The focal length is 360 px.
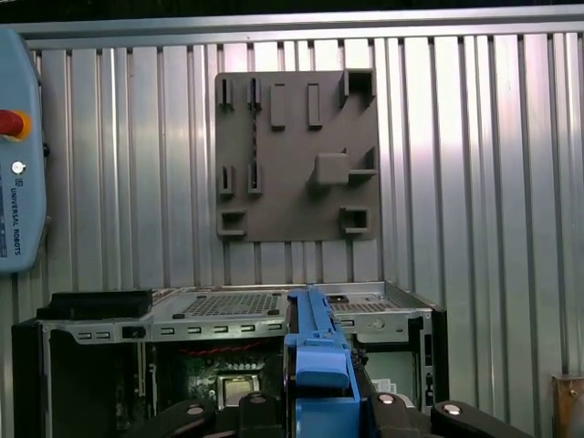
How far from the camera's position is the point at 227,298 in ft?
1.231

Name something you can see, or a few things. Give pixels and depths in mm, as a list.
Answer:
- disk [317, 360]: 122 mm

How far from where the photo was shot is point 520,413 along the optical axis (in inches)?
18.36

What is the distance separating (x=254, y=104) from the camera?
44.0 centimetres

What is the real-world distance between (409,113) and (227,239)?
0.942ft

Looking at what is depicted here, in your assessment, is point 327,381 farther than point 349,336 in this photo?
No

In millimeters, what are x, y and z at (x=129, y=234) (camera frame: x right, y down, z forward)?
(-210, 14, 464)

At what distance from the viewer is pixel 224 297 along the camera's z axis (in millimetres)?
381

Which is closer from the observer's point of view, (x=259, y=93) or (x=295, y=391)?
(x=295, y=391)

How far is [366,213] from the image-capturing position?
42.3 cm

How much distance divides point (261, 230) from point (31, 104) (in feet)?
1.019

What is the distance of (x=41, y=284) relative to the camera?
1.513 ft

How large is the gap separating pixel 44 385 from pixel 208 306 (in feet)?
0.481

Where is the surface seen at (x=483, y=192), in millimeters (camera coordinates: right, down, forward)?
(250, -41, 469)

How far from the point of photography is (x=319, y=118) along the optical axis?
45.1 cm

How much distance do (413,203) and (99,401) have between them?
0.444 metres

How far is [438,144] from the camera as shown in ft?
1.541

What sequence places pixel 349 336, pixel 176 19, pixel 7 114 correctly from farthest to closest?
pixel 176 19
pixel 7 114
pixel 349 336
